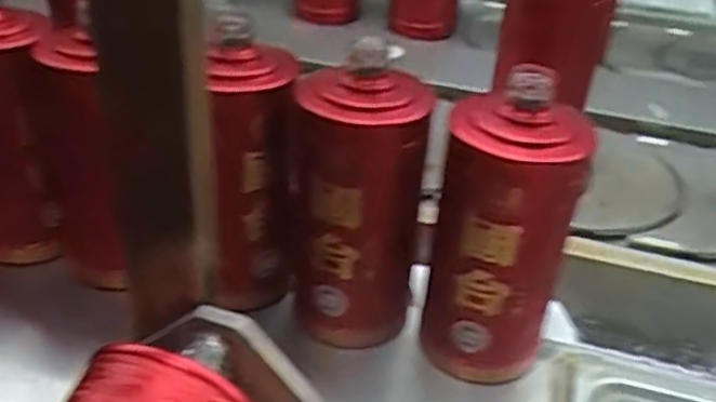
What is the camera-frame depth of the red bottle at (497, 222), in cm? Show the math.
Edge pixels: (533, 63), (487, 383)
Physical size across the view ≈ 20.5 cm
Apparent size = √((533 − 487)² + (383 − 63)²) = 323 px
Focal length ≈ 720 px
Depth = focal length × physical size ÷ apparent size = 720 × 20.5 ÷ 323 = 45.7 cm
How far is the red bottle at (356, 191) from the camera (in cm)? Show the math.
Edge pixels: (366, 74), (352, 348)
Physical size across the view ≈ 18.2 cm
Apparent size = √((366 − 352)² + (348 − 74)²) = 274 px
Depth = focal length × physical size ÷ apparent size = 720 × 18.2 ÷ 274 = 47.8 cm
